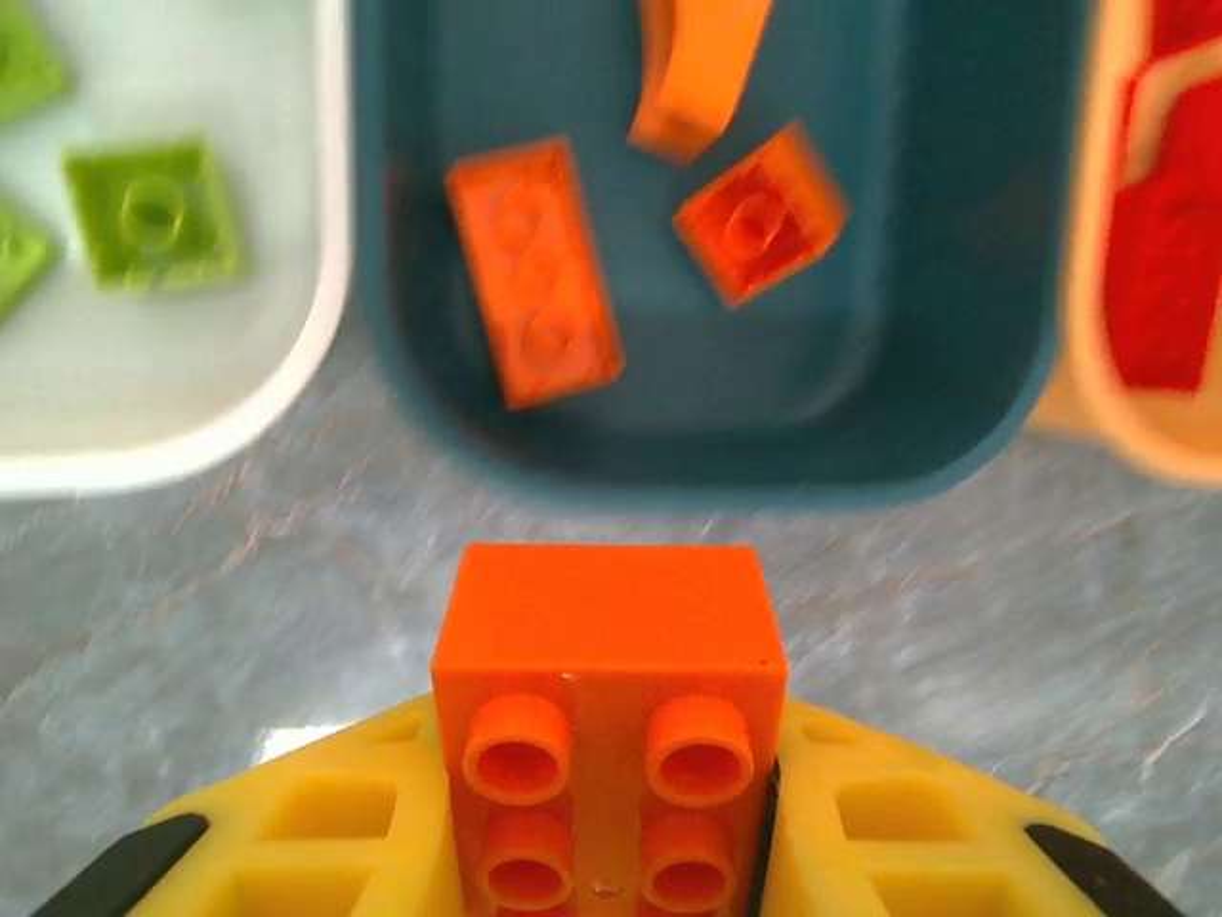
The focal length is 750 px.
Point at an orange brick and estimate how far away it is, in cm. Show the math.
Pixel: (608, 679)
Opposite edges: (442, 730), (776, 730)
Apparent size = 776 - 442 = 334 px
Actual size ≈ 3.2 cm
Depth = focal length × actual size / apparent size = 750 × 3.2 / 334 = 7.2 cm
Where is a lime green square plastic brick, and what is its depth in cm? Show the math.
Pixel: (155, 214)
Opposite edges: (147, 145), (161, 289)
Apparent size = √((161 - 147)² + (289 - 145)²) = 145 px
Actual size ≈ 3.3 cm
Depth = focal length × actual size / apparent size = 750 × 3.3 / 145 = 17.1 cm
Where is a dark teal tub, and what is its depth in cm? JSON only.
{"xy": [871, 381], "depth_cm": 23.0}
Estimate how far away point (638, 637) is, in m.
0.072
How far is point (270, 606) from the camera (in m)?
0.216
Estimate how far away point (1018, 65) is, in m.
0.187
